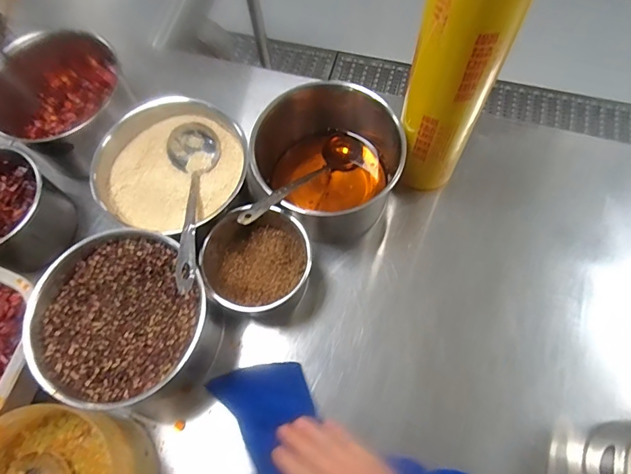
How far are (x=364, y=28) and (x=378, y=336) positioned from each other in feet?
6.42

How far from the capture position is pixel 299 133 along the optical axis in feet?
2.09

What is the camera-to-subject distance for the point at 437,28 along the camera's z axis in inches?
16.09

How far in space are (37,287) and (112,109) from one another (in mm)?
253

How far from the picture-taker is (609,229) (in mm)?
631

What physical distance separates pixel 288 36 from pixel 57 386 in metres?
2.08

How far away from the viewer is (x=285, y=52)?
5.689 feet

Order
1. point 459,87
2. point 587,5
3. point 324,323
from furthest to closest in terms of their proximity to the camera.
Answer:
point 587,5, point 324,323, point 459,87

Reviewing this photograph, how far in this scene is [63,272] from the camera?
0.54m

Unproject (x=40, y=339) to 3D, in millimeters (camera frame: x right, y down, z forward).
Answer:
(-313, 116, 511)

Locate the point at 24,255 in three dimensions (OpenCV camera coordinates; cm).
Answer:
(-46.3, 2.9, 71.3)

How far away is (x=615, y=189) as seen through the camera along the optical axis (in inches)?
26.61

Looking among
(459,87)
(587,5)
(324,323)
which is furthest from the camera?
(587,5)

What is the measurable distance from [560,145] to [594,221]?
0.529ft

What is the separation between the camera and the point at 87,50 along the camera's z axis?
73.0cm

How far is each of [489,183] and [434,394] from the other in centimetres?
33.2

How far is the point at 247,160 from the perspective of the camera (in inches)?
22.19

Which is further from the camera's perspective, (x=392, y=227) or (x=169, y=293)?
(x=392, y=227)

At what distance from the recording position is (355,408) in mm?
562

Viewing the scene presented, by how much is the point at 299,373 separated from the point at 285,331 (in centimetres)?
5.8

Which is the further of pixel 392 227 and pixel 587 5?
pixel 587 5

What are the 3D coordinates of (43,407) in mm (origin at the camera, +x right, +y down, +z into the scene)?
(-309, 194, 512)

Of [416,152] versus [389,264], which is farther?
[389,264]
